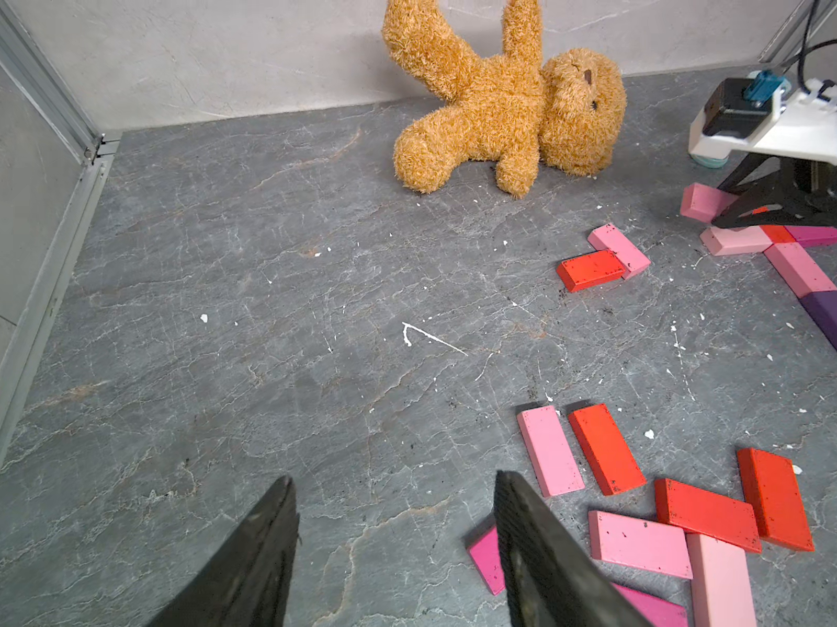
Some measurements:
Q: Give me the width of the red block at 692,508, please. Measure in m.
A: 0.029 metres
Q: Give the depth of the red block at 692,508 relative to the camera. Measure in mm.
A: 248 millimetres
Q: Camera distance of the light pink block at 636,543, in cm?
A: 23.8 centimetres
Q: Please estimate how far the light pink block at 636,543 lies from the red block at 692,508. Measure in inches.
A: 2.0 inches
